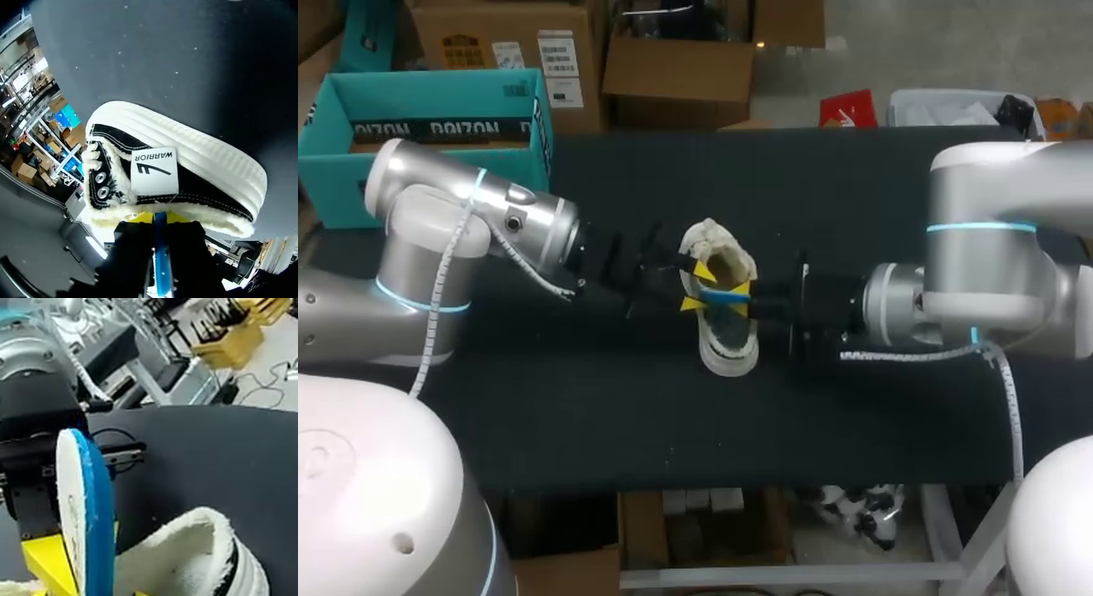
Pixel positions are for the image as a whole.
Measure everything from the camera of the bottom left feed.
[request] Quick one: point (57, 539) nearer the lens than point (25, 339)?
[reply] Yes.
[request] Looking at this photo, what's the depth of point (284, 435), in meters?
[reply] 0.24
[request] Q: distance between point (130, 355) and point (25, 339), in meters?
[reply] 1.20
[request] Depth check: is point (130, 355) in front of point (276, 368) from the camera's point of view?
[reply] Yes.
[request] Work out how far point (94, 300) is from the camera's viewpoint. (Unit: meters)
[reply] 1.85
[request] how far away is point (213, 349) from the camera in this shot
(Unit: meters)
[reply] 2.12
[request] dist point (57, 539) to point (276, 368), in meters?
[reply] 1.97
